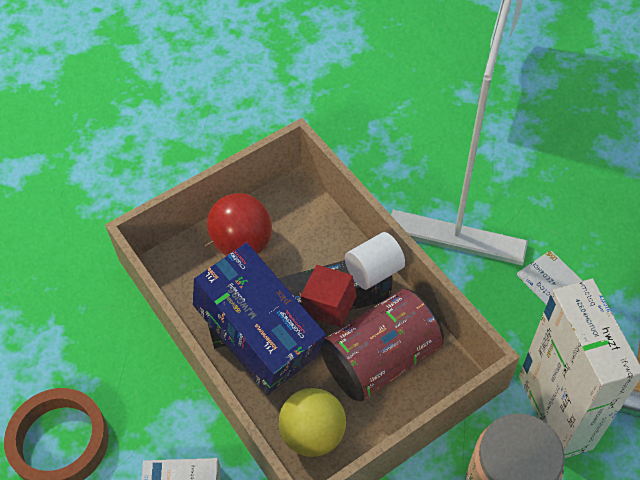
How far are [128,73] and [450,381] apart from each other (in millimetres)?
599

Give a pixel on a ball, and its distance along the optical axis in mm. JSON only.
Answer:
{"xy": [312, 422], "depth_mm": 858}

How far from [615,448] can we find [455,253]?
0.899 ft

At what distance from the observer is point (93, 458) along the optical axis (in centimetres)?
89.0

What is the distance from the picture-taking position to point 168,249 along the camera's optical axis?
1.045 meters

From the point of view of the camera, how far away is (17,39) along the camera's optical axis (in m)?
1.242

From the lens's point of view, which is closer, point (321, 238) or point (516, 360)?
point (516, 360)

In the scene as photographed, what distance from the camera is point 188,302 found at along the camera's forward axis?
1005 millimetres

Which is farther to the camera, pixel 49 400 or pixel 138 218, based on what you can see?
pixel 138 218

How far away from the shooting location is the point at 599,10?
4.100 feet

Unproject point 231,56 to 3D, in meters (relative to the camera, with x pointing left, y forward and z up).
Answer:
(0.120, 1.216, 0.248)

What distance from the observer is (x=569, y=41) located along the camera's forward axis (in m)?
1.218

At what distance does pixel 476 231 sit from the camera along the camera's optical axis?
1.039 meters

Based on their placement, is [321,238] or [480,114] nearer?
[480,114]

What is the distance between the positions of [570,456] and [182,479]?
1.267 ft

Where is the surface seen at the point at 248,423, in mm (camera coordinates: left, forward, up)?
(68, 850, -174)

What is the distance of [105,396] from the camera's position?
3.113ft

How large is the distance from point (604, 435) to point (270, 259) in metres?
0.407

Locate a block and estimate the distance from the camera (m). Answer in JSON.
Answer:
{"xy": [329, 295], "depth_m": 0.900}
